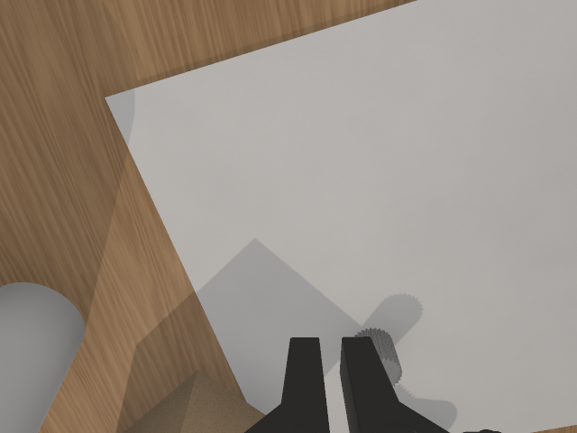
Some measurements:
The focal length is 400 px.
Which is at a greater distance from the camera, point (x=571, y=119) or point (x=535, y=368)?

Point (x=535, y=368)

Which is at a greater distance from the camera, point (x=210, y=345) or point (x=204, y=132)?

Point (x=210, y=345)

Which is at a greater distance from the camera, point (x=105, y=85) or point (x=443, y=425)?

Point (x=443, y=425)

